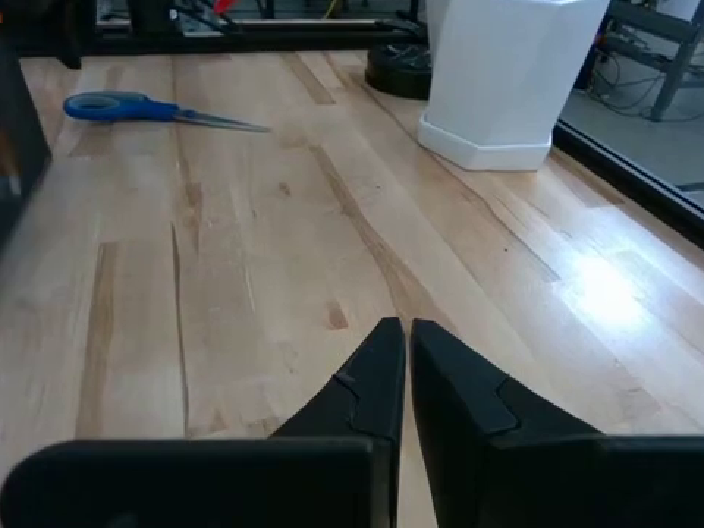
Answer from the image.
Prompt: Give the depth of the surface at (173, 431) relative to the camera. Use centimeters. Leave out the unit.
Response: 20.4

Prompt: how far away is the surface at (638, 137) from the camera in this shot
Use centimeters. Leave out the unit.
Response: 232.1

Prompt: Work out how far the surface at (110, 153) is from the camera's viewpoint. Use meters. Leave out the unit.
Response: 0.400

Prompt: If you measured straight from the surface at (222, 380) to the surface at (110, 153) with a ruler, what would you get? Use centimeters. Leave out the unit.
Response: 26.6

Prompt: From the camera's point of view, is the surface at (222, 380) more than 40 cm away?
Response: No

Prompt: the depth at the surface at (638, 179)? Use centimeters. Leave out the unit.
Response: 37.8

